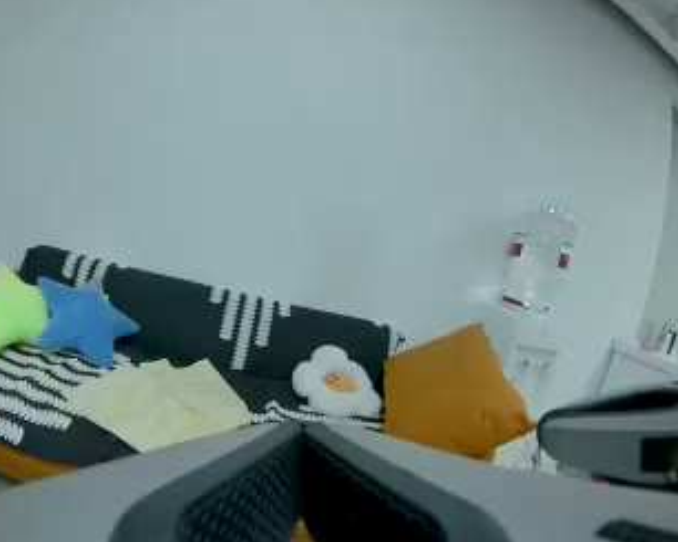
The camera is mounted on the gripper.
The range from the camera to point column 306, row 155 is 1.25 m.
Of point column 91, row 370 and point column 555, row 337, the one with the larger depth is point column 555, row 337.
Point column 202, row 251 lies at roughly 1.21 m from the camera.
The camera sees point column 450, row 204 at a depth of 1.42 m.
The range from the camera to point column 428, row 275 is 1.44 m.
The estimated depth of point column 235, row 167 from the camera is 1.20 m.
Point column 450, row 204 and point column 555, row 337 sit about 0.71 m from each other.
The Euclidean distance from point column 235, row 167 to point column 202, row 251 measures 0.35 m.
